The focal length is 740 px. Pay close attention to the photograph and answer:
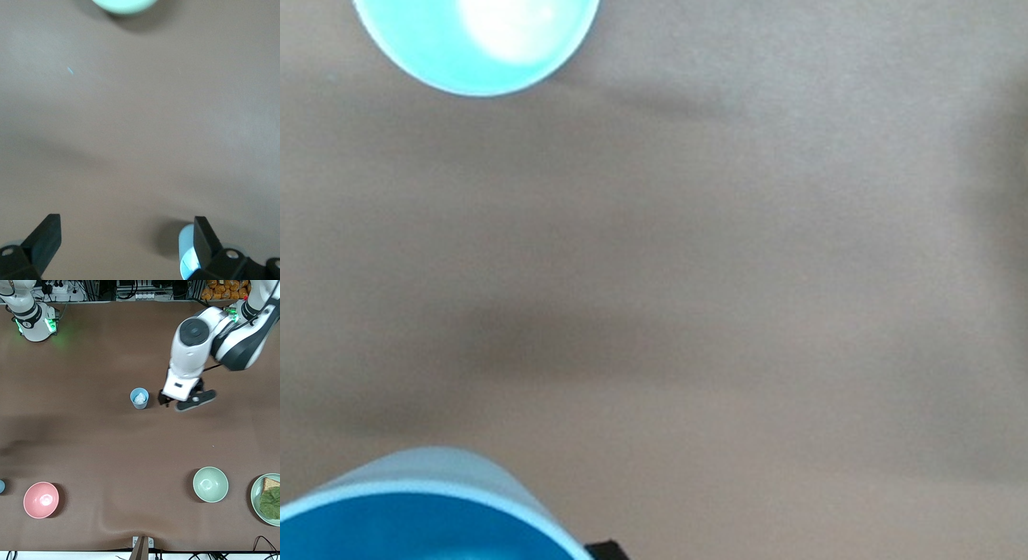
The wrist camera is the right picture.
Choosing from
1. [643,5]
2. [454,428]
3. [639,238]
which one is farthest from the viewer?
[454,428]

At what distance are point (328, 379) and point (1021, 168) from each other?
0.321 m

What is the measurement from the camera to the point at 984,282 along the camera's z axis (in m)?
0.324

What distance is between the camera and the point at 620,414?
341mm

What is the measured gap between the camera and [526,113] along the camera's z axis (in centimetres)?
31.1

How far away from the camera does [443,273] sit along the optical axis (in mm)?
327

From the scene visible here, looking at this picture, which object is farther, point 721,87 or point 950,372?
point 950,372

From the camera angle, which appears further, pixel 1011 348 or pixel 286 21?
pixel 1011 348

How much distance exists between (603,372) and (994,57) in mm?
212

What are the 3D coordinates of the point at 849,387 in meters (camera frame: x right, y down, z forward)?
(0.089, 0.049, 0.337)

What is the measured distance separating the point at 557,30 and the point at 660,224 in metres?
0.090

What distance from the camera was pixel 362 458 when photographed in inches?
13.69

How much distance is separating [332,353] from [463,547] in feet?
0.660

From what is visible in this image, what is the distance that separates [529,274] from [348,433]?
0.388 feet

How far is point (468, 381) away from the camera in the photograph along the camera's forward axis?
1.113 ft

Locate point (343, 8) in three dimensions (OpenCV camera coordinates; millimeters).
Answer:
(-127, -111, 302)

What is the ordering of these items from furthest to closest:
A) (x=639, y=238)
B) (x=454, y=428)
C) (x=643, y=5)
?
1. (x=454, y=428)
2. (x=639, y=238)
3. (x=643, y=5)

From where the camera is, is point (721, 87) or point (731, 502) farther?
point (731, 502)

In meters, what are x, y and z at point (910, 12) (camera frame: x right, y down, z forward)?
(0.103, -0.108, 0.299)

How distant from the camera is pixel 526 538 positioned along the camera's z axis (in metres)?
0.164

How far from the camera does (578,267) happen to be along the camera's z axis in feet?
1.068

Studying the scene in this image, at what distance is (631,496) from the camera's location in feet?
1.149

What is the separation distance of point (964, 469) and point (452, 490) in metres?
0.276
